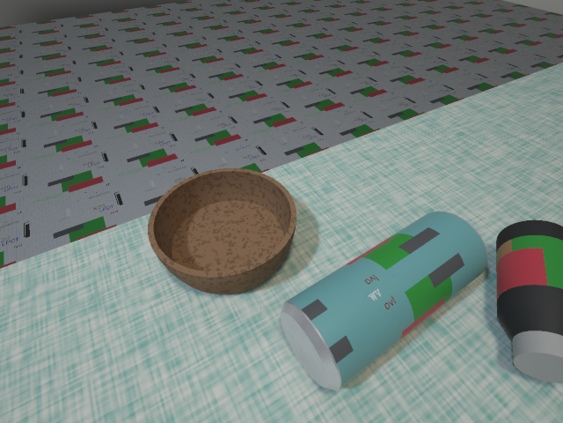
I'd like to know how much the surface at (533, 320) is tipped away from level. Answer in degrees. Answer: 50
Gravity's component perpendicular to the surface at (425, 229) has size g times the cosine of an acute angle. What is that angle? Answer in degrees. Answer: 22
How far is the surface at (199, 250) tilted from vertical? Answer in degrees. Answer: 90
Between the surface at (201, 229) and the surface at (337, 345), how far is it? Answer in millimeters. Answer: 153
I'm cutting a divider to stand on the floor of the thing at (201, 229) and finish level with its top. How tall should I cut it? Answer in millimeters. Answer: 30
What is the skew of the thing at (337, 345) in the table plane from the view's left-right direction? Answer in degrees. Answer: 34
